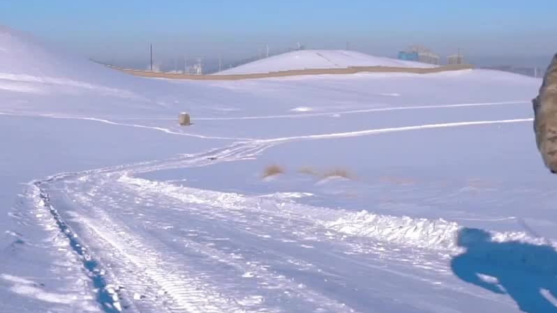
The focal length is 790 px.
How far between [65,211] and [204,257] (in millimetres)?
4135

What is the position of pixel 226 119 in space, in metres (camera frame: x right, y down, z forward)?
(-2.73, -1.93, 41.52)

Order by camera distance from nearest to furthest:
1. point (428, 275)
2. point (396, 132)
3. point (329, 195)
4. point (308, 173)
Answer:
point (428, 275) → point (329, 195) → point (308, 173) → point (396, 132)

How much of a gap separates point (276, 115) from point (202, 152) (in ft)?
67.3

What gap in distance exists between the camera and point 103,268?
6268 millimetres

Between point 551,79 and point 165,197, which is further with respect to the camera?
point 165,197

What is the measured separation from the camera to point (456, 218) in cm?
896

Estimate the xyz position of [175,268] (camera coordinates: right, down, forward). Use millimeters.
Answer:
(-833, 903, 6350)

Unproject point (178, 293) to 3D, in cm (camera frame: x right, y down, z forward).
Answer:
(-69, 95, 539)

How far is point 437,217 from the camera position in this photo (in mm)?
8951

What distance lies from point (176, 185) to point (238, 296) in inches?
350

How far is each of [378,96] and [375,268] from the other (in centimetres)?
5534

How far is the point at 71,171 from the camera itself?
18.4 metres

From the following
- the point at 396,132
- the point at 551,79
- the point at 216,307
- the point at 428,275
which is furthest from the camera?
the point at 396,132

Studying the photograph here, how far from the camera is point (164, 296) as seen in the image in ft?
17.3

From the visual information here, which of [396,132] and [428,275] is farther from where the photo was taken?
[396,132]

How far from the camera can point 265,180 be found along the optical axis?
48.8 feet

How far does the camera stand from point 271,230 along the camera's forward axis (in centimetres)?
878

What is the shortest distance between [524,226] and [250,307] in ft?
14.0

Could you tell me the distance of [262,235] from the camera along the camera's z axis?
27.6ft

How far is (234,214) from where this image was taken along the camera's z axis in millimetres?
10250

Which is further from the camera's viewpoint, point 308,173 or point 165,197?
point 308,173

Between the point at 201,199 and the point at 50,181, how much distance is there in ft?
16.3
